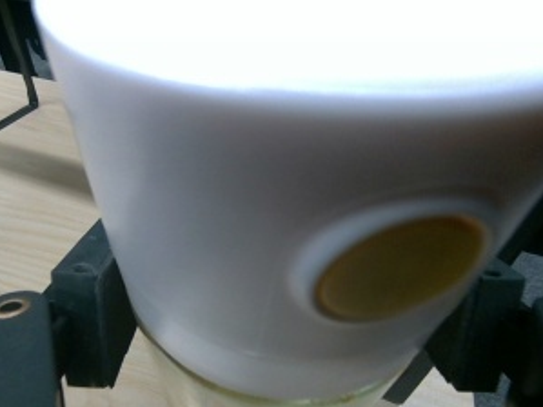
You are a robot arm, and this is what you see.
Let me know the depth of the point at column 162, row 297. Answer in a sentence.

In this image, the depth of the point at column 162, row 297 is roughly 6.0 cm.

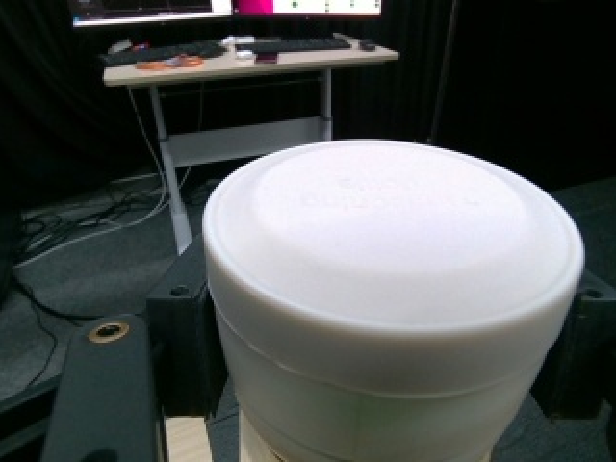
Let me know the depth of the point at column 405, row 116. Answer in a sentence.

In this image, the depth of the point at column 405, row 116 is roughly 213.8 cm.

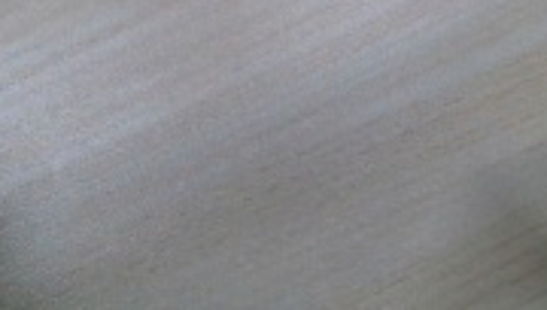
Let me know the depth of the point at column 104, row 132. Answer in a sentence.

In this image, the depth of the point at column 104, row 132 is roughly 15.1 cm.

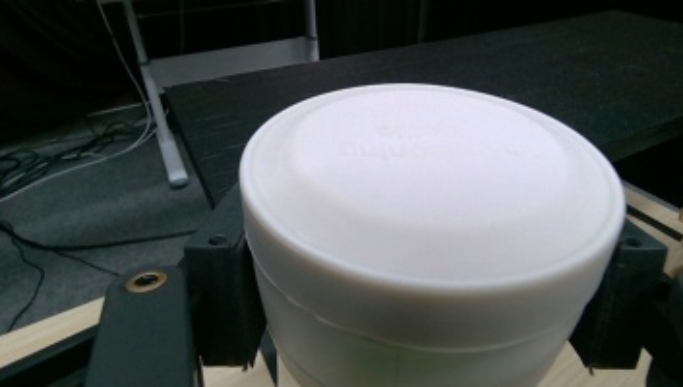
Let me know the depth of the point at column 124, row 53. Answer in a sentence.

In this image, the depth of the point at column 124, row 53 is roughly 177.2 cm.

